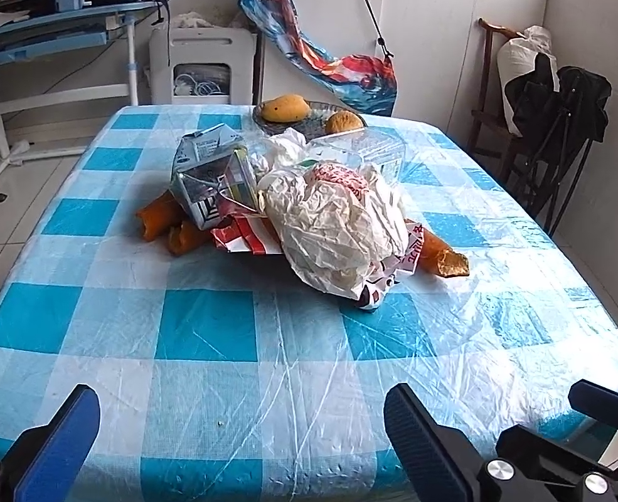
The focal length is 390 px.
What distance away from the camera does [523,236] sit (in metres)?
0.356

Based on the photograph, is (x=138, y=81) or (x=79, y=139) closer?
(x=138, y=81)

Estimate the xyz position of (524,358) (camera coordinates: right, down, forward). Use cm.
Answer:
(14.9, 6.7, 22.6)

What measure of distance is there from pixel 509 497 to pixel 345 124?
17.05 inches

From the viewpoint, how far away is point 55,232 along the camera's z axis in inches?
9.90

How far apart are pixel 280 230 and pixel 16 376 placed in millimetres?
166

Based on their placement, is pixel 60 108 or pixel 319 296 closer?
pixel 319 296

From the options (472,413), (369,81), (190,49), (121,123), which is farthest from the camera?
(369,81)

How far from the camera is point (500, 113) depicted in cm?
140.3

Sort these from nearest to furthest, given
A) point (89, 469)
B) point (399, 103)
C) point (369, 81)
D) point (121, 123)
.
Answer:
point (89, 469), point (121, 123), point (369, 81), point (399, 103)

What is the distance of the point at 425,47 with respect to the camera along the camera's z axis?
50.49 inches

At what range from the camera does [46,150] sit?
1.259 m

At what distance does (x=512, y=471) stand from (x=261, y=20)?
1.302 meters

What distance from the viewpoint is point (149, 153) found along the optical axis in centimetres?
38.0

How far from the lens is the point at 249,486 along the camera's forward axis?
0.475 ft

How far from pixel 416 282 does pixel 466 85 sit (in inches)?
57.16

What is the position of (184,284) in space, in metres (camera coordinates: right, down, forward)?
(-0.078, 0.021, 0.234)

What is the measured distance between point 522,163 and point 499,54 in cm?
43.8

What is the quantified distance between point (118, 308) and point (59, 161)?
1369mm

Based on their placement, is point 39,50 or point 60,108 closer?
point 39,50

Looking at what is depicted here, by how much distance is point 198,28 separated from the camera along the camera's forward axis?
3.561 feet

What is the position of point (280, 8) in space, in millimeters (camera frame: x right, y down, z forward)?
(-55, -786, 1073)

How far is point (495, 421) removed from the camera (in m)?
0.184
